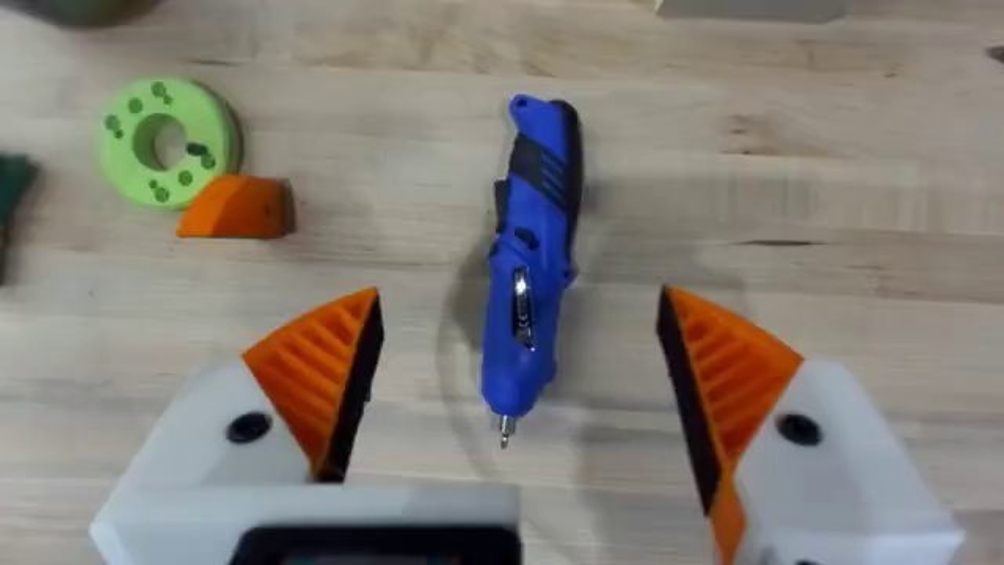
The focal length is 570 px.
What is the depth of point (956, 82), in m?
0.379
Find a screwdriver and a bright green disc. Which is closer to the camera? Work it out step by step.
Screwdriver: at (526, 267), depth ≈ 35.3 cm
Bright green disc: at (165, 142), depth ≈ 39.6 cm
Depths: 35.3 < 39.6
Answer: screwdriver
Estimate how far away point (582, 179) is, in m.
0.370
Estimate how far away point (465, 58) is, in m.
0.389
